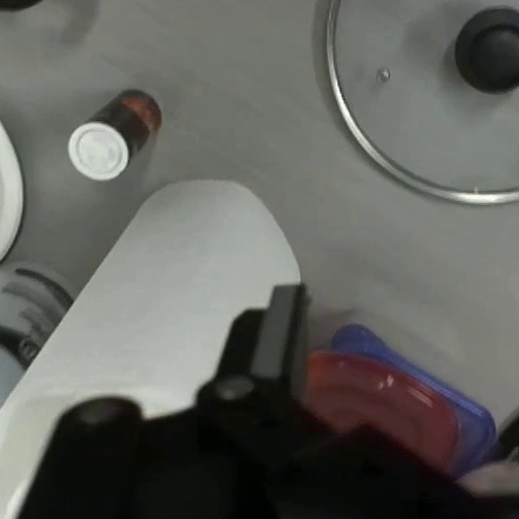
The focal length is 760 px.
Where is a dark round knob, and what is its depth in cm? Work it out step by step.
Position in the image: (497, 43)
Edges: (497, 7), (497, 92)
Span in pixels = 92 - 7 = 85 px
Actual span ~ 5.8 cm
Depth = focal length * actual span / span in pixels = 760 * 5.8 / 85 = 51.9 cm
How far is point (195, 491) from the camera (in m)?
0.112
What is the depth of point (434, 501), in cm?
8.7
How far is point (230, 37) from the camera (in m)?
0.576
